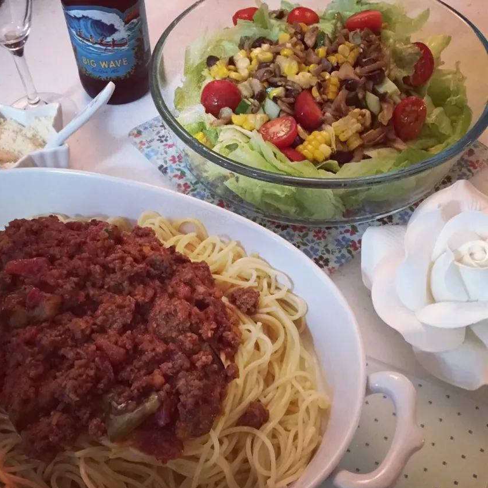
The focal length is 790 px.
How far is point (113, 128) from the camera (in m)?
0.662
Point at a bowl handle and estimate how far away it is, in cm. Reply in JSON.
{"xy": [399, 443], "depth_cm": 42.7}
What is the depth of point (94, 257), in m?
0.515
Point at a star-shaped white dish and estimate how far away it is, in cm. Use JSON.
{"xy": [26, 121], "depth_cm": 62.3}
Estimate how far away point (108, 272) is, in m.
0.514
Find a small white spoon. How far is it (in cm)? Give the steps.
Pixel: (81, 117)
Edges: (45, 148), (115, 85)
Span in pixels = sqrt((115 - 45)^2 + (148 - 85)^2) = 94 px
Physical span: about 7.1 cm
Distance from the camera = focal length * physical span / span in pixels = 790 * 7.1 / 94 = 59.7 cm
